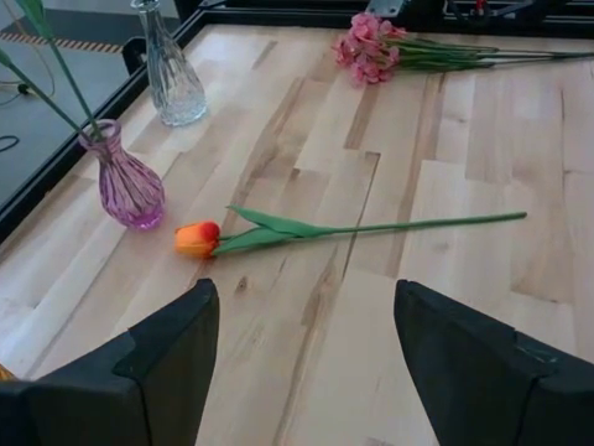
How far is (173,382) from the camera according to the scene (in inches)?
2.72

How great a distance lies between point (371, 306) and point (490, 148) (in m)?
0.236

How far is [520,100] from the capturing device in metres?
0.490

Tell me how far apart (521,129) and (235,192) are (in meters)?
0.323

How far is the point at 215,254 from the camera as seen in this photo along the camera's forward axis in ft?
1.242

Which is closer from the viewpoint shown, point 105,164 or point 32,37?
point 105,164

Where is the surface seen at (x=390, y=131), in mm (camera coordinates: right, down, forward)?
(107, -105, 472)

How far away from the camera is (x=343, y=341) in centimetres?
31.5

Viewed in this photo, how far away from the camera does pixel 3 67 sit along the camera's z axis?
2.547 metres

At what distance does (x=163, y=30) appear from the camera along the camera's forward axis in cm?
44.6

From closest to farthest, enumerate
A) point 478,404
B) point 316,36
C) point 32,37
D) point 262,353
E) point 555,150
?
point 478,404
point 262,353
point 555,150
point 316,36
point 32,37

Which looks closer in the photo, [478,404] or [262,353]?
[478,404]

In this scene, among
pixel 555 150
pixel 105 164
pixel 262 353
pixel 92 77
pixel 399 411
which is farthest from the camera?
pixel 92 77

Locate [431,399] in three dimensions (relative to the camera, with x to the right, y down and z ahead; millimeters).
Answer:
(29, 38, 88)

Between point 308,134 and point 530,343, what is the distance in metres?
0.432

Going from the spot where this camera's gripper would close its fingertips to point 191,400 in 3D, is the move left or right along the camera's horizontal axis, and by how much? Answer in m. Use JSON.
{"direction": "left", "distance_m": 0.025}

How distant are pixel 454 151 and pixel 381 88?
145 mm

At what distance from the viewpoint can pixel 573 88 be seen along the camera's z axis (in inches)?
19.56

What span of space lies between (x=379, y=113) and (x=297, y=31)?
0.258 meters

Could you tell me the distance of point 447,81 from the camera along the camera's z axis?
528 mm

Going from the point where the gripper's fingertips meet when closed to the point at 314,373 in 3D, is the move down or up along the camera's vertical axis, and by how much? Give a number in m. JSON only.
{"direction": "down", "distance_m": 0.093}

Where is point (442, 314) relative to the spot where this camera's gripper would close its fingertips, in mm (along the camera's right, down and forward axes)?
(27, -1, -25)

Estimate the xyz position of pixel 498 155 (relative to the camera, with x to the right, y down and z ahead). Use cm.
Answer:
(21.0, -7.1, 43.3)

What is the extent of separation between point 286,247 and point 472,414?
30.7cm

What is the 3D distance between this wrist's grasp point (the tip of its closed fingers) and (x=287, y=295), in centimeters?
24.0

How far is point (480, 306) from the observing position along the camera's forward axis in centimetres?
32.6

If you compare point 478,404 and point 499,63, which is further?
point 499,63
